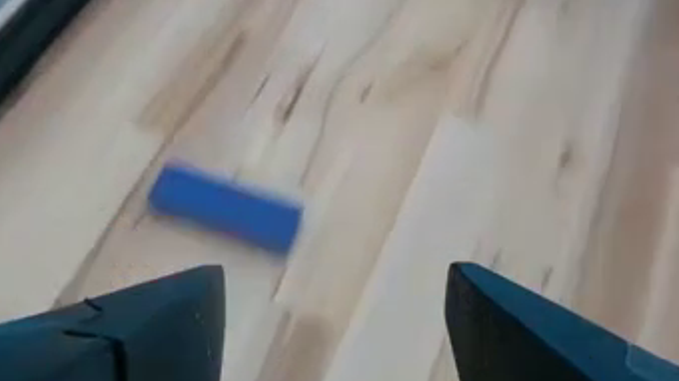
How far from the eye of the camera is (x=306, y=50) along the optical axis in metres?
0.393

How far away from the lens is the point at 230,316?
0.308 metres

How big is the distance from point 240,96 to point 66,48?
0.361ft

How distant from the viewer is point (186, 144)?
351mm

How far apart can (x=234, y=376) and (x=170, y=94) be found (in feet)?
0.541

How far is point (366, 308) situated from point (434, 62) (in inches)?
6.44

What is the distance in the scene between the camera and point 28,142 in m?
0.339

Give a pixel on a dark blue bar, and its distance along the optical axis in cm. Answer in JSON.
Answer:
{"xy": [226, 208], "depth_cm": 32.1}

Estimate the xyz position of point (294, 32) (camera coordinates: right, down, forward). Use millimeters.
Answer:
(-29, -98, 399)

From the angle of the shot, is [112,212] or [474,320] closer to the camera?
[474,320]

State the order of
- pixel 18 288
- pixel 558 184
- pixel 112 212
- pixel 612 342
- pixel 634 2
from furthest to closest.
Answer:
pixel 634 2
pixel 558 184
pixel 112 212
pixel 18 288
pixel 612 342

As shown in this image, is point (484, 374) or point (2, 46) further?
point (2, 46)

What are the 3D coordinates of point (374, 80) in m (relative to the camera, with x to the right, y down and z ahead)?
(0.020, -0.065, 0.388)

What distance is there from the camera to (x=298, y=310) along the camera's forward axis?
314mm

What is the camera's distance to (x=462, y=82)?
0.395m

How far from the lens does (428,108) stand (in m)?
0.382

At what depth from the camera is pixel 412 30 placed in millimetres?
411

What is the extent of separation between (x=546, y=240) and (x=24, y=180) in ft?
0.906
